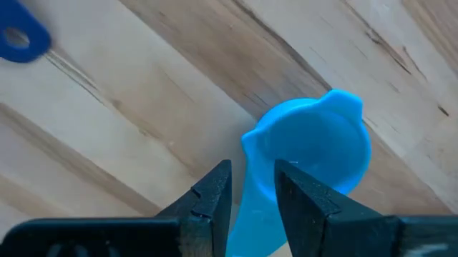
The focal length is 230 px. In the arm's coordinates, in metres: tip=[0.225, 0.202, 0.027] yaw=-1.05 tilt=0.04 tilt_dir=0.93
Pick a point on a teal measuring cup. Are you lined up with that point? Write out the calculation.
Teal measuring cup: pixel (311, 145)
Going straight down, the gripper lands at: (254, 160)
Error right in the picture ≈ 0.032 m
Error up in the picture ≈ 0.002 m
Picture right, in the arm's axes = (cos(yaw), sin(yaw)) = (cos(-1.05), sin(-1.05)) = (0.498, -0.867)
Picture up, in the arm's axes = (-sin(yaw), cos(yaw)) = (0.867, 0.498)
Move = error right · picture right + error up · picture up = 0.032 · (0.498, -0.867) + 0.002 · (0.867, 0.498) = (0.018, -0.027) m
Goal = tip + move = (0.225, 0.202) + (0.018, -0.027) = (0.243, 0.175) m
Distance to move = √(0.018² + (-0.027)²) = 0.032 m
Lined up (within 0.02 m)? 0.032 ≥ 0.02, so no
